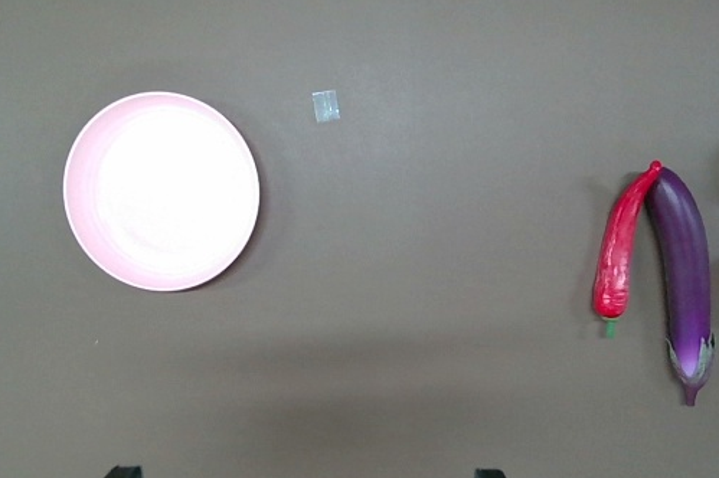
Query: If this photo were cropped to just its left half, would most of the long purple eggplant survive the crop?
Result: no
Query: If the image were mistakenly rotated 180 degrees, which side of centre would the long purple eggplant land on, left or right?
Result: left
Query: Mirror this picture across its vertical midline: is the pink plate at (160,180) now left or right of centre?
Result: right
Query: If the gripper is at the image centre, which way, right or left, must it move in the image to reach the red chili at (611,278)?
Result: right
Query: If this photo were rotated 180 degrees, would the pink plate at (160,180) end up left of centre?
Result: no
